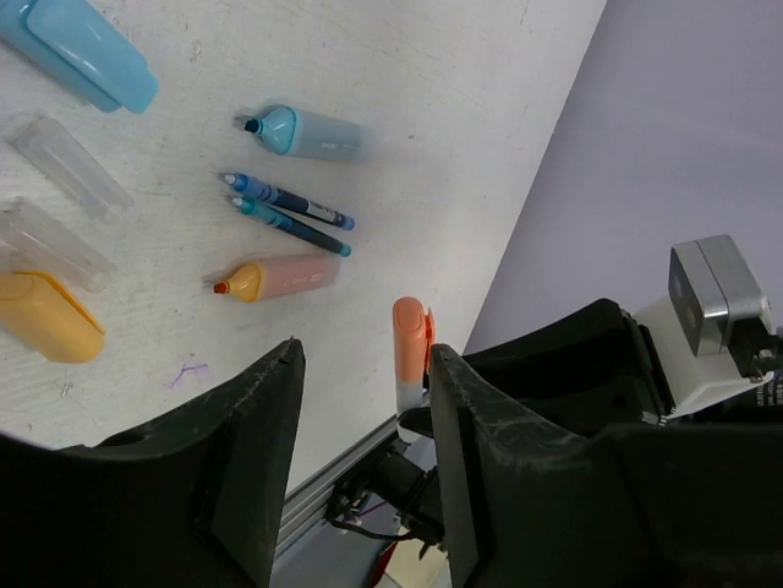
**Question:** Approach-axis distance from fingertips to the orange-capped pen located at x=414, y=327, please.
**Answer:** 44 mm.

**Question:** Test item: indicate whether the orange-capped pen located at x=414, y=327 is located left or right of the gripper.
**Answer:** Right.

